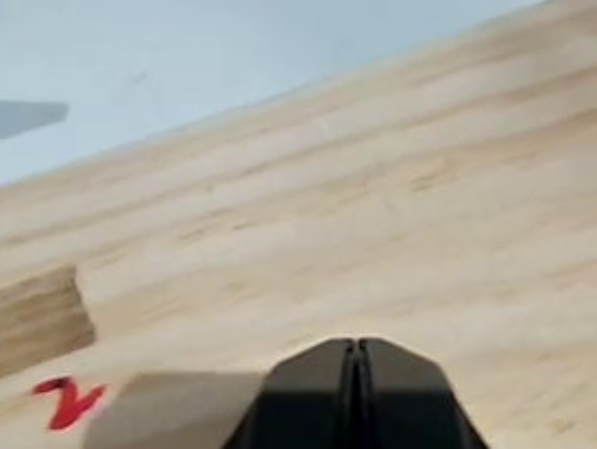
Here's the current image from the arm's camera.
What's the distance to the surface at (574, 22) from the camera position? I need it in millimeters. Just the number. 134
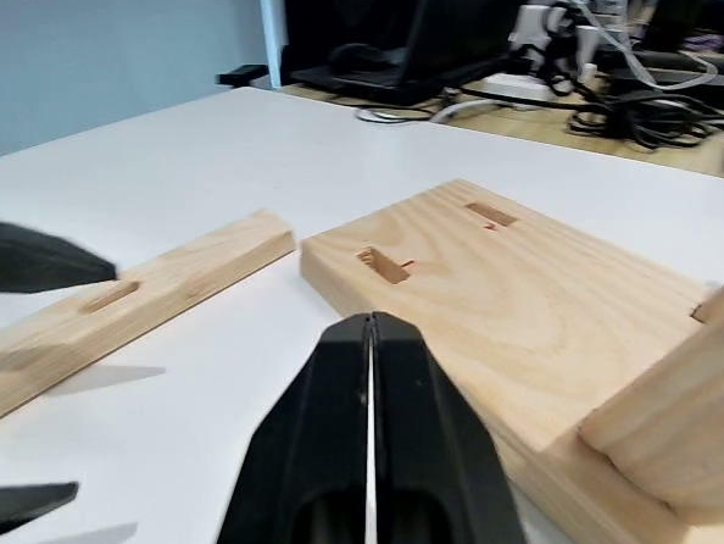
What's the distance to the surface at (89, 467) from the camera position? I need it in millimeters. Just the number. 152
